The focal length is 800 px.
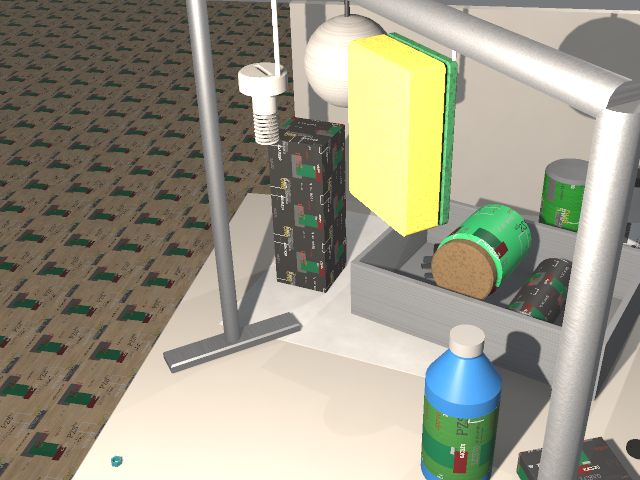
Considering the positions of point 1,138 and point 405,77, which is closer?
point 405,77

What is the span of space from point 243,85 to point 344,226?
0.457m

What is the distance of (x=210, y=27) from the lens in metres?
5.114

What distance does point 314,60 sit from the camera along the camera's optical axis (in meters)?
0.479

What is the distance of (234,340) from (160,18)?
476.6 centimetres

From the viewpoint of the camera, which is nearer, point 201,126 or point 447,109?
point 447,109

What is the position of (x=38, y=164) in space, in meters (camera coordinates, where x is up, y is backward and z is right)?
(0.326, -3.467, -1.216)

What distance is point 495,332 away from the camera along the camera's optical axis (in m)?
0.878

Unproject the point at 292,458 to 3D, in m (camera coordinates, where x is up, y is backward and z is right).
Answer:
(-0.216, -0.792, -0.027)

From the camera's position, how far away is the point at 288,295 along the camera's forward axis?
3.366 ft

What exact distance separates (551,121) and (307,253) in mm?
682

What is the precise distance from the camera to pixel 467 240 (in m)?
0.906

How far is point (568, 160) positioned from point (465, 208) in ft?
0.532

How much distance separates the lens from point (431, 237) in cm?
111.3

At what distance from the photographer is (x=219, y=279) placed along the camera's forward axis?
886 millimetres

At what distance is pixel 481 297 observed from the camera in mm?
913

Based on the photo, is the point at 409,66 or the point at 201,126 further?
the point at 201,126
